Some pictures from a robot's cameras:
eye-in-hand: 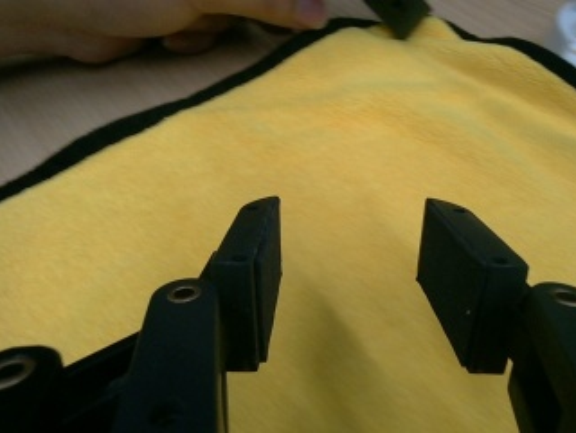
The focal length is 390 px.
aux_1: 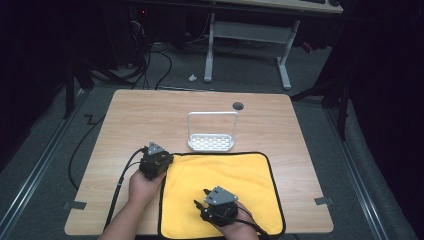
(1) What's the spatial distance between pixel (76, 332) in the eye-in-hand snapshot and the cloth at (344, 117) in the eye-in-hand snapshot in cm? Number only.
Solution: 14.4
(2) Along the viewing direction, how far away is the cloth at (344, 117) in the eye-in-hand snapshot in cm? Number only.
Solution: 19.3
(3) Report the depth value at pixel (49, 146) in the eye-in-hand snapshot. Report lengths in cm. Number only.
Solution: 18.8
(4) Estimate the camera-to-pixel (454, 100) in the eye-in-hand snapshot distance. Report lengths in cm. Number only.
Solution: 20.2
